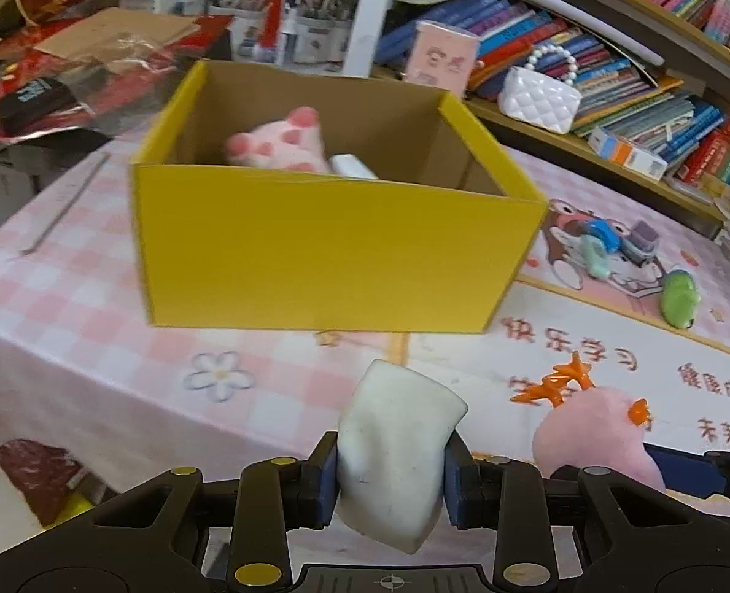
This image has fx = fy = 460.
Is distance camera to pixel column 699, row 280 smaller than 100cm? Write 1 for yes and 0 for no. 1
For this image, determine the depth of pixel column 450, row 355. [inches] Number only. 12.5
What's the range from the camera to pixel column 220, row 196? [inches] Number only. 8.9
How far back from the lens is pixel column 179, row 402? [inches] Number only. 9.7
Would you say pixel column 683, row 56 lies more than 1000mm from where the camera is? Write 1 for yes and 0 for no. 0
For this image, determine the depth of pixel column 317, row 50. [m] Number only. 0.774
